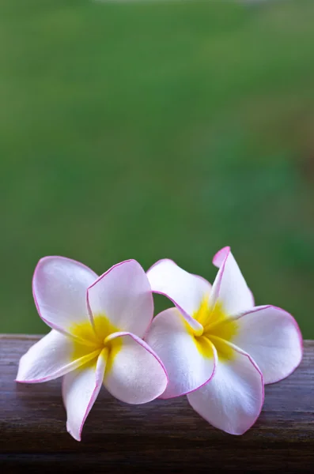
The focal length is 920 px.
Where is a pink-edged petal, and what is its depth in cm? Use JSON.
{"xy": [231, 394], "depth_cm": 42.3}
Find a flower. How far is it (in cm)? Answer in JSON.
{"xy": [220, 342], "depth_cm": 44.1}
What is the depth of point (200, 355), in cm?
42.7
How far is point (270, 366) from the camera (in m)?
0.443
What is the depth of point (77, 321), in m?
0.440
